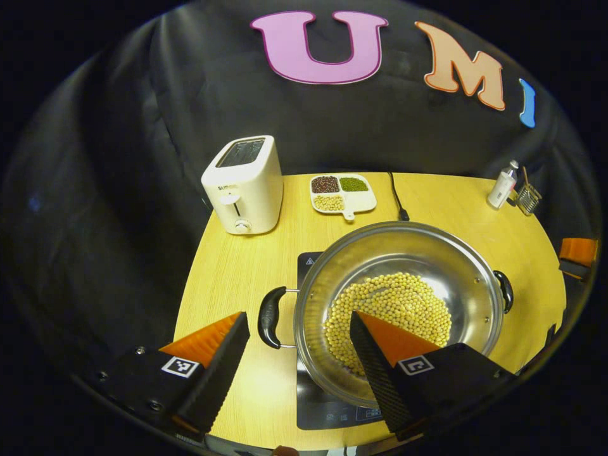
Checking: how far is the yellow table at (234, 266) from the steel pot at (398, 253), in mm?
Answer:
298 millimeters
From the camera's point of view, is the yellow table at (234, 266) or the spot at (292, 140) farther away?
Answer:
the spot at (292, 140)
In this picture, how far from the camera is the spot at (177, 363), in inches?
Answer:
2.4 inches
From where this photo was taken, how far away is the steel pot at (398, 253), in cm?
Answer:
26.3 centimeters
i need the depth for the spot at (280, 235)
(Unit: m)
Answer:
0.428 meters
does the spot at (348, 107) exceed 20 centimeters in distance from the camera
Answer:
yep
